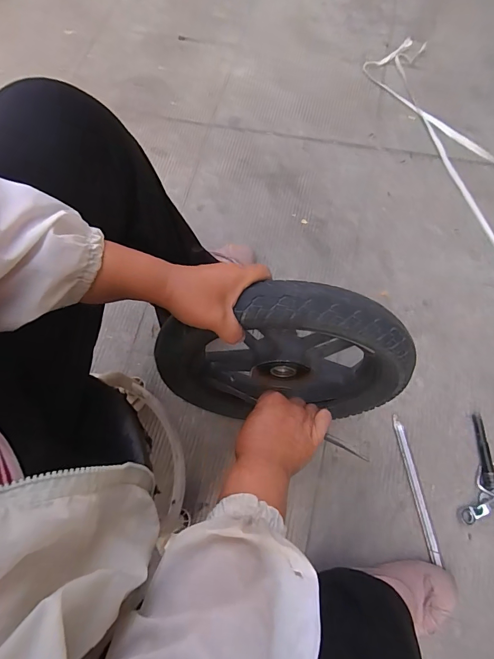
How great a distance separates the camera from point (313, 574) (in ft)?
0.890

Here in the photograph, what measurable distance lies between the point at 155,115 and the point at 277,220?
45.3cm

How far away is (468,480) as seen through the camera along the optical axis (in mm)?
637

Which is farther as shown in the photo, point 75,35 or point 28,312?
point 75,35

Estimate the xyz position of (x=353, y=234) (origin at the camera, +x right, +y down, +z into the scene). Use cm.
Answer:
(23.8, -20.9, 81.5)

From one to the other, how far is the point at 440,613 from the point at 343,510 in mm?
188

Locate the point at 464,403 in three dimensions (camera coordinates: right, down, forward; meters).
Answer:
(0.405, 0.136, 0.681)

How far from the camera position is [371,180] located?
86.1cm

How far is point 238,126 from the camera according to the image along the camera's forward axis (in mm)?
928

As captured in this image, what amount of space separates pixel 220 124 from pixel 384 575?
0.996 meters

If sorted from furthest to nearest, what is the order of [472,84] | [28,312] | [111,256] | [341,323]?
1. [472,84]
2. [341,323]
3. [111,256]
4. [28,312]

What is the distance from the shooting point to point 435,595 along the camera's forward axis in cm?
55.3

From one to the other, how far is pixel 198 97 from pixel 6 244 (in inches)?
34.38

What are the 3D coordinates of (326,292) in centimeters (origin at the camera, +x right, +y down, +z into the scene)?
(8.7, -4.0, 40.0)

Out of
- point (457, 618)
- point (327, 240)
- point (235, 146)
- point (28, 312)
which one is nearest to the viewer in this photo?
point (28, 312)

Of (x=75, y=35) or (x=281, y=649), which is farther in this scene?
(x=75, y=35)

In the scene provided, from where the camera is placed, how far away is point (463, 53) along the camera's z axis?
1007 mm

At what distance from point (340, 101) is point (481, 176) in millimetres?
391

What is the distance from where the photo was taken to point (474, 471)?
64.0 cm

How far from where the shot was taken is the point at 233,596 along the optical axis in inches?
9.41

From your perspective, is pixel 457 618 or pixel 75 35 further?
pixel 75 35

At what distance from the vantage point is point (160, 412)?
2.087 ft

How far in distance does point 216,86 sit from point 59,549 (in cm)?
108.0
